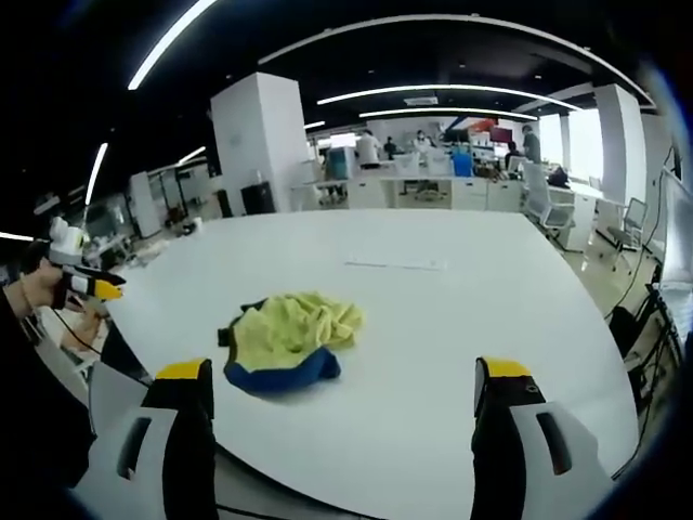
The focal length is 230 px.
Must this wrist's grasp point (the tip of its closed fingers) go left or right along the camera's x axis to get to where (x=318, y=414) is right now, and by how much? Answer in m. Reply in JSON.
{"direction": "left", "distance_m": 0.045}

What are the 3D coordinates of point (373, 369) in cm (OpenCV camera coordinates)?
(5.0, 17.6, 34.0)

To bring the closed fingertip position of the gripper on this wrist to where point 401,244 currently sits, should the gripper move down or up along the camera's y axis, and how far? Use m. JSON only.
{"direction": "up", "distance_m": 0.112}

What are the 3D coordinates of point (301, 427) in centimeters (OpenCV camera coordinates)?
(-5.7, 23.4, 25.9)

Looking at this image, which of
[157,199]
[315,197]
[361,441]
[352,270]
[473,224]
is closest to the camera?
[361,441]

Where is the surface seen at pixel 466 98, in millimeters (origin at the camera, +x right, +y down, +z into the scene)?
(3456, -4553, 4490)

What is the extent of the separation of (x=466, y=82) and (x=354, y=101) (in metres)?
3.023

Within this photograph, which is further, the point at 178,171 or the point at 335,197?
the point at 178,171

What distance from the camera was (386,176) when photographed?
2.399m

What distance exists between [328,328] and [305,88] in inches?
196.59

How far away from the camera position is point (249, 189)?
2.675 meters

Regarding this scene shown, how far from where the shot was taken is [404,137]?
20.354 feet

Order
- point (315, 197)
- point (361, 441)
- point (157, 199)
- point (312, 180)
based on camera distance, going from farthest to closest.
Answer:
point (157, 199)
point (315, 197)
point (312, 180)
point (361, 441)

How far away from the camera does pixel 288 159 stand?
2.999 m

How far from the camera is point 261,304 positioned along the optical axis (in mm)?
506

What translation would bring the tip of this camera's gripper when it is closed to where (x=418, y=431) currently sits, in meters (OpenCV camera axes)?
(0.089, 0.168, 0.100)

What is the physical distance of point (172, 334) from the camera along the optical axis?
1.531 ft

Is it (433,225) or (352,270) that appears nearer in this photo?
(352,270)

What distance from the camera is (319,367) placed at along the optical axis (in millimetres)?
323

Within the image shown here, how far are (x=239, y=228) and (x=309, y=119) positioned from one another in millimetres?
6328

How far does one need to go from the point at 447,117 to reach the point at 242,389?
320.77 inches

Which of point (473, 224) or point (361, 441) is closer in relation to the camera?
point (361, 441)

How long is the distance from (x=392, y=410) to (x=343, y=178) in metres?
2.517

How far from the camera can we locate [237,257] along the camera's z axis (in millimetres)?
874

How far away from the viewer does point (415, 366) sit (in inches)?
12.96

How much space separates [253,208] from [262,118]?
3.991 feet

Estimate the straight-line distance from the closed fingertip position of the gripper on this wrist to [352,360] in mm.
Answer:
264
